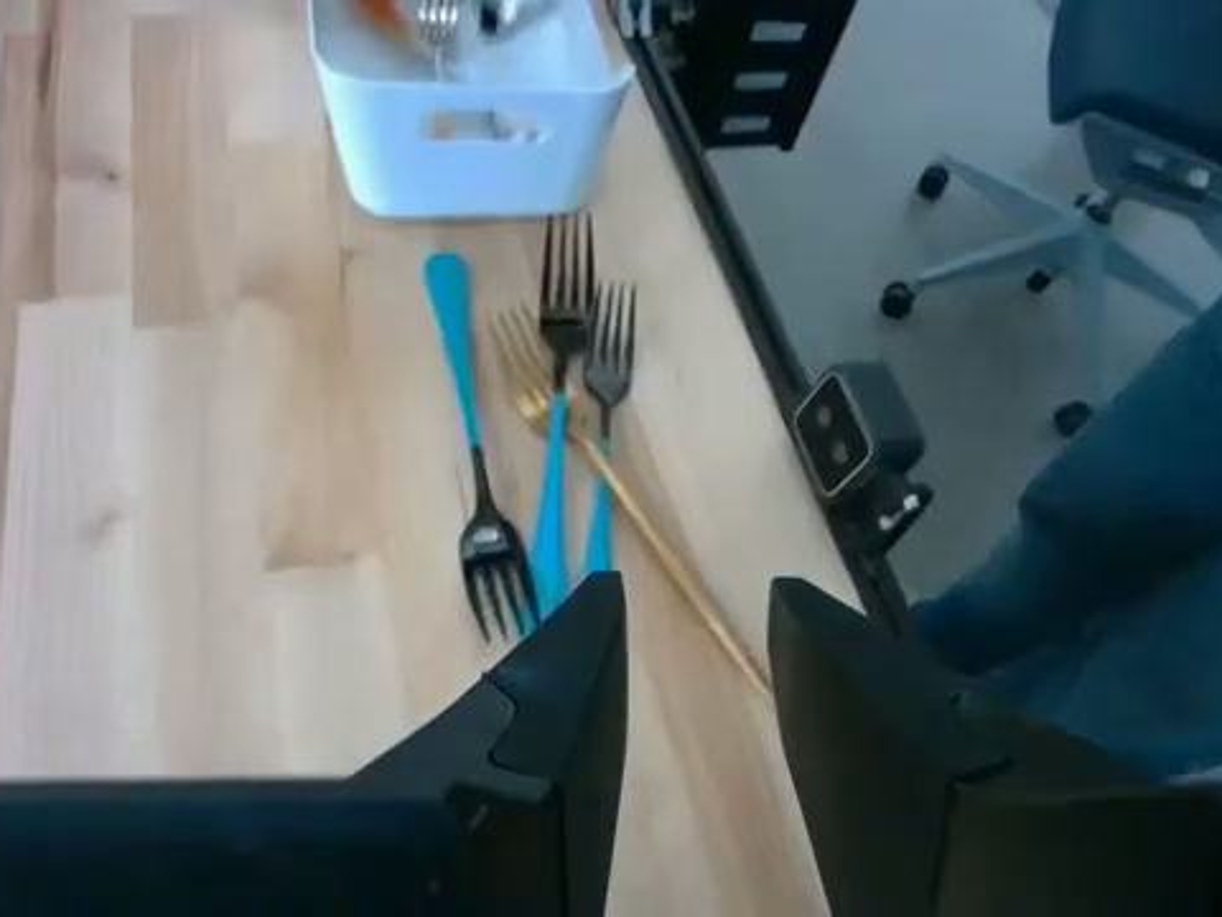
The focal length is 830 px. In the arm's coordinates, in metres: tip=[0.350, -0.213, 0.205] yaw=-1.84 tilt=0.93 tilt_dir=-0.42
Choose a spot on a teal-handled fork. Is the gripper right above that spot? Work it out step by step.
Teal-handled fork: pixel (571, 238)
Going straight down, the gripper lands at: (538, 844)
Offset right in the picture ~ 0.000 m
Offset up in the picture ~ 0.281 m
Picture right, in the arm's axes = (cos(yaw), sin(yaw)) = (cos(-1.84), sin(-1.84)) = (-0.266, -0.964)
Picture up, in the arm's axes = (-sin(yaw), cos(yaw)) = (0.964, -0.266)
Move = offset right * picture right + offset up * picture up = 0.000 * (-0.266, -0.964) + 0.281 * (0.964, -0.266) = (0.271, -0.075) m
Goal = tip + move = (0.350, -0.213) + (0.271, -0.075) = (0.621, -0.288) m
Distance to move = sqrt(0.271**2 + (-0.075)**2) = 0.281 m
Lined up (within 0.02 m)? 0.281 >= 0.02, so no
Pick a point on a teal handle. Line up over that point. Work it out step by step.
Teal handle: pixel (446, 266)
Going straight down, the gripper lands at: (538, 844)
Offset right in the picture ~ -0.059 m
Offset up in the picture ~ 0.251 m
Picture right, in the arm's axes = (cos(yaw), sin(yaw)) = (cos(-1.84), sin(-1.84)) = (-0.266, -0.964)
Picture up, in the arm's axes = (-sin(yaw), cos(yaw)) = (0.964, -0.266)
Move = offset right * picture right + offset up * picture up = -0.059 * (-0.266, -0.964) + 0.251 * (0.964, -0.266) = (0.258, -0.010) m
Goal = tip + move = (0.350, -0.213) + (0.258, -0.010) = (0.608, -0.223) m
Distance to move = sqrt(0.258**2 + (-0.010)**2) = 0.258 m
Lined up to begin with (within 0.02 m)? 0.258 >= 0.02, so no
